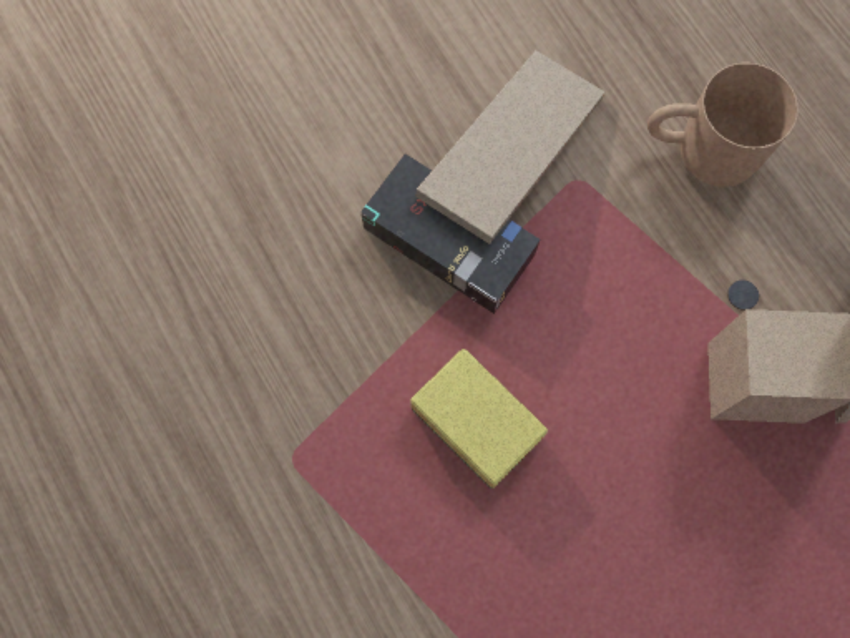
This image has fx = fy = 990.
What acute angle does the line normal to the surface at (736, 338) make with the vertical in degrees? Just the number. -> 90
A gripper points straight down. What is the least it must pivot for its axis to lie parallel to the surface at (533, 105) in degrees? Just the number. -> 76
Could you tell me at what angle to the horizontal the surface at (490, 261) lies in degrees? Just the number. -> 0
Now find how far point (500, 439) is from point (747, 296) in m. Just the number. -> 0.240
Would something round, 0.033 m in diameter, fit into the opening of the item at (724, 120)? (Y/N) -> Y
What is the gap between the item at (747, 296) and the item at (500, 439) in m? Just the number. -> 0.189
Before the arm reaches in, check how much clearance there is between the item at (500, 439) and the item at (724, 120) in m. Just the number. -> 0.236
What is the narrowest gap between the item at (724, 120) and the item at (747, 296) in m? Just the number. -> 0.082
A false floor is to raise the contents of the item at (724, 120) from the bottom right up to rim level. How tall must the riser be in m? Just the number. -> 0.075
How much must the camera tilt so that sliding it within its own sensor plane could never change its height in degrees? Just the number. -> 16
